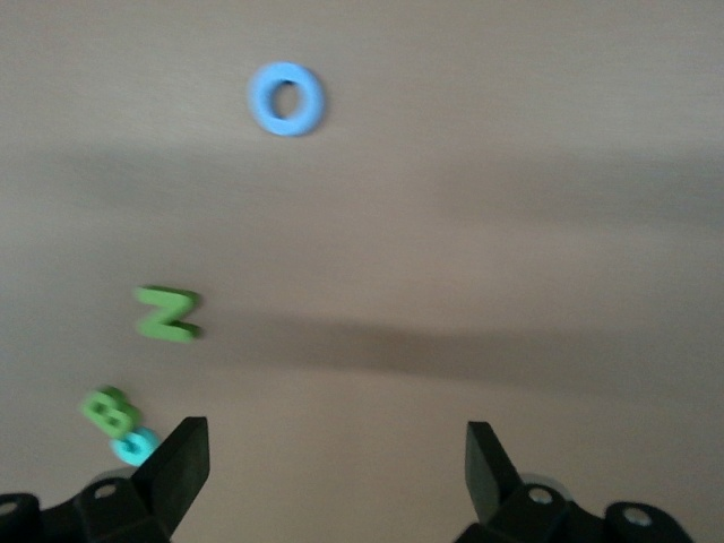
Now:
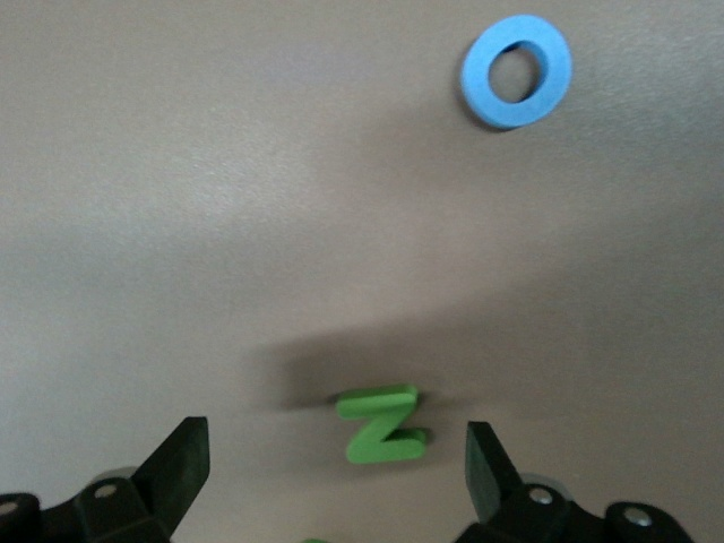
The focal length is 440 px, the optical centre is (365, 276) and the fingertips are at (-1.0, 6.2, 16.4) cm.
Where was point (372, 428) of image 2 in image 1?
[157, 314]
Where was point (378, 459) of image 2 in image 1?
[158, 337]
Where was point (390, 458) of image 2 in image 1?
[166, 338]
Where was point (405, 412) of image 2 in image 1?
[184, 310]
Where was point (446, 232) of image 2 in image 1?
[230, 191]
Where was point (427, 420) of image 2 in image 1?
[199, 319]
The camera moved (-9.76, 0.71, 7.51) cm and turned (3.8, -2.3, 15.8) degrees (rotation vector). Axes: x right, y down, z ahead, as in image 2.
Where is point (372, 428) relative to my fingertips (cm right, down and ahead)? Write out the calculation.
In image 1: (157, 314)
Lens distortion: small
With the camera's turn undone = (157, 314) rotated by (-3.8, 2.3, -15.8) degrees = (198, 395)
Parallax in x = 198 - 372 = -174 px
Pixels from centre = 198 - 365 = -167 px
Depth = (focal length * move right - pixels from centre * move ahead) / parallax = (440 * (-9.76) - (-167) * 7.51) / (-174) = (-4294.4 - (-1254.17)) / (-174) = -3040.23 / (-174) = 17.5 cm
Right of the camera = (x - centre x) * depth / focal length = (372 - 365) * 17.5 / 440 = 0.3 cm
Down from the camera = (y - centre y) * depth / focal length = (428 - 276) * 17.5 / 440 = 6.0 cm
Offset = (right, down, depth) - fingertips = (0.3, 6.0, 17.5) - (-1.0, 6.2, 16.4) = (1.3, -0.2, 1.1) cm
If I closed now, would that point be between the fingertips? maybe
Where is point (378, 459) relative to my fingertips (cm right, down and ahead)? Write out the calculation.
In image 1: (158, 337)
Lens distortion: small
With the camera's turn undone = (158, 337) rotated by (-3.8, 2.3, -15.8) degrees = (204, 417)
Parallax in x = 204 - 378 = -174 px
Pixels from centre = 204 - 365 = -161 px
Depth = (focal length * move right - pixels from centre * move ahead) / parallax = (440 * (-9.76) - (-161) * 7.51) / (-174) = (-4294.4 - (-1209.11)) / (-174) = -3085.29 / (-174) = 17.7 cm
Right of the camera = (x - centre x) * depth / focal length = (378 - 365) * 17.7 / 440 = 0.5 cm
Down from the camera = (y - centre y) * depth / focal length = (459 - 276) * 17.7 / 440 = 7.4 cm
Offset = (right, down, depth) - fingertips = (0.5, 7.4, 17.7) - (-1.0, 6.2, 16.4) = (1.5, 1.2, 1.3) cm
If I closed now, would that point be between the fingertips? maybe
